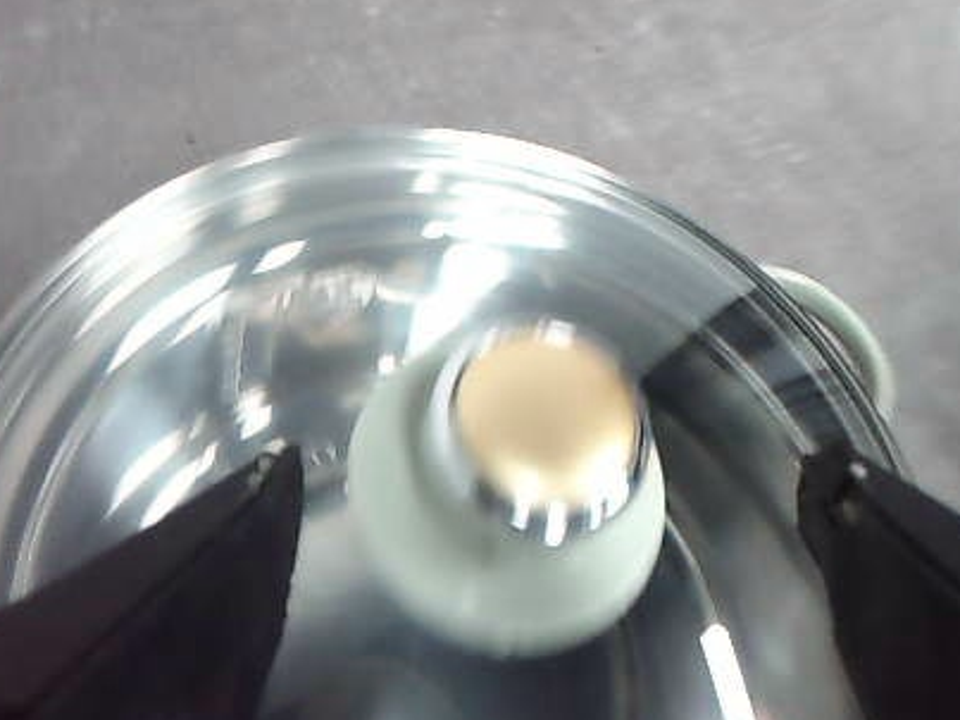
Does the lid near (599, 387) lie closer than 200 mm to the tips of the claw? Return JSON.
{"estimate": true}
